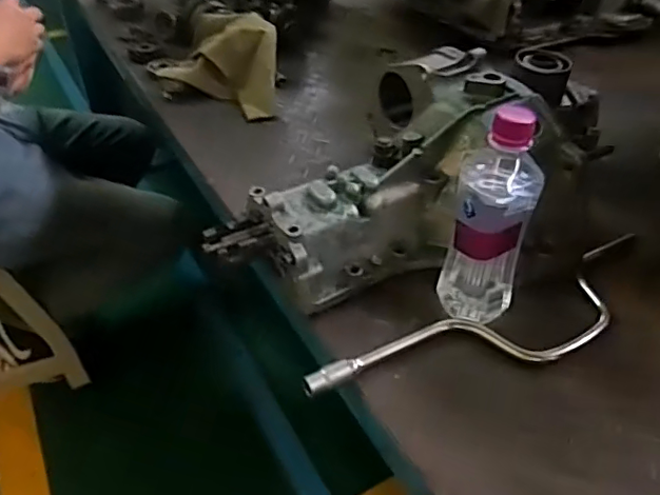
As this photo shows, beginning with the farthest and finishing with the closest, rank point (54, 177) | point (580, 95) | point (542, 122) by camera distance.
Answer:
point (54, 177)
point (580, 95)
point (542, 122)

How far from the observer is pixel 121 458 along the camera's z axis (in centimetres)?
134.5

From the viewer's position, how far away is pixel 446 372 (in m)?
0.507

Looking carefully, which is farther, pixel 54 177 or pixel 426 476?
pixel 54 177

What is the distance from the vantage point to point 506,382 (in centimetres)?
49.4

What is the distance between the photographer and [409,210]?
59.2 cm

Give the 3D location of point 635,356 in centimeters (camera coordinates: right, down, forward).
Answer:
(27.0, 9.6, 52.5)

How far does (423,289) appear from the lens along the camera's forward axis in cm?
58.5

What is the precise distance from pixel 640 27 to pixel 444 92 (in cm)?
68.0

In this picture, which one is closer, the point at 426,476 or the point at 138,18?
the point at 426,476

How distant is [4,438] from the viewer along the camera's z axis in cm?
124.3

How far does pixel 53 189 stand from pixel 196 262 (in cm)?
40.9

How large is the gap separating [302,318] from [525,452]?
0.224m

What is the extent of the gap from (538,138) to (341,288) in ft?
0.817

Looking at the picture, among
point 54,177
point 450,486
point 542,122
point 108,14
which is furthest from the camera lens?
point 108,14

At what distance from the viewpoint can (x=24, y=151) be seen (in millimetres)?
1085

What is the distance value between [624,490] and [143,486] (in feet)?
3.848

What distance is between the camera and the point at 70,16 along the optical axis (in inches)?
55.93

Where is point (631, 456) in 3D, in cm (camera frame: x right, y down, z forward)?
(22.4, 15.6, 44.4)

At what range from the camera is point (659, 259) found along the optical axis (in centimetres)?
63.6

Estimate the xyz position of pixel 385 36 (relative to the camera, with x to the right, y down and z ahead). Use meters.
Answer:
(0.105, -0.401, 1.129)

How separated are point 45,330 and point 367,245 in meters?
0.974

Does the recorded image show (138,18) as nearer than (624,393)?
No
